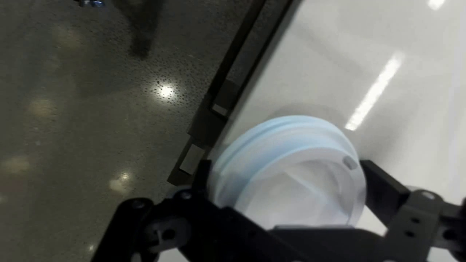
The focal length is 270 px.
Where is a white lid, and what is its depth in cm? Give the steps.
Location: (287, 178)
Endpoints: (210, 174), (362, 170)
Size in the image = √((362 − 210)² + (174 − 170)²) = 152 px
Actual size ≈ 7.8 cm
Distance from the camera = focal length × actual size ÷ size in the image = 270 × 7.8 ÷ 152 = 13.9 cm
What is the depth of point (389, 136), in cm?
15.6
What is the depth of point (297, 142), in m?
0.128
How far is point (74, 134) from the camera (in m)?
1.104
